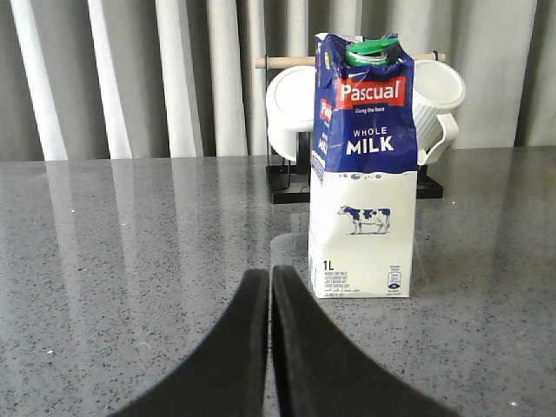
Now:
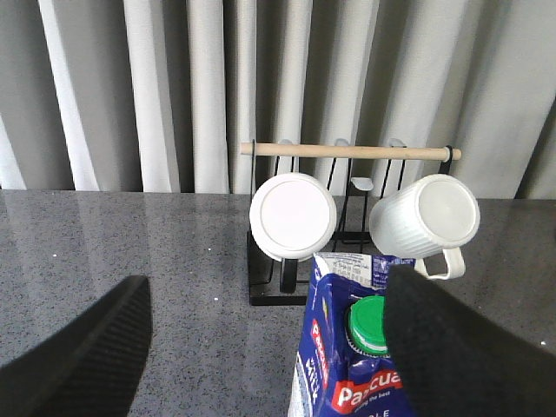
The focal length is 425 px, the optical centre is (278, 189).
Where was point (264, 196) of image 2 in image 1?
[277, 83]
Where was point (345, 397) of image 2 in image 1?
[345, 91]
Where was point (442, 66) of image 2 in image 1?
[425, 17]
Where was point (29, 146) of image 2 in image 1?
[72, 118]
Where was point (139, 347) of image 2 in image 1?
on the gripper
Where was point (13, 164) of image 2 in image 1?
[58, 134]
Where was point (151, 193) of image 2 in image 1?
[178, 157]
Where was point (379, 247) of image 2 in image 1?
hidden
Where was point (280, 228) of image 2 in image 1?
[292, 105]
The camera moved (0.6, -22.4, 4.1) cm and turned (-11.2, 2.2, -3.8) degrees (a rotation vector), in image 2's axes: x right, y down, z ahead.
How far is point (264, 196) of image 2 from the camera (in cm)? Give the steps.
Same point in image 1: (277, 83)
Lens distortion: small
Corrected for the turn = (277, 83) rotated by (11.2, -2.2, 3.8) degrees = (270, -11)
Parallax in y = -11 - 196 = -207 px
Pixels from centre = -11 - 189 = -200 px
Depth = (focal length · move down - pixels from centre · move ahead) / parallax = (425 · (-22.4) - (-200) · 4.1) / (-207) = (-9520 - (-820)) / (-207) = -8700 / (-207) = 42.0 cm
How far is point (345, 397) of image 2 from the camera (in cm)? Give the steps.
Same point in image 1: (345, 91)
Lens distortion: small
Corrected for the turn = (345, 91) rotated by (11.2, -2.2, 3.8) degrees = (342, 4)
Parallax in y = 4 - 397 = -393 px
Pixels from centre = 4 - 189 = -185 px
Depth = (focal length · move down - pixels from centre · move ahead) / parallax = (425 · (-22.4) - (-185) · 4.1) / (-393) = (-9520 - (-758.5)) / (-393) = -8761.5 / (-393) = 22.3 cm
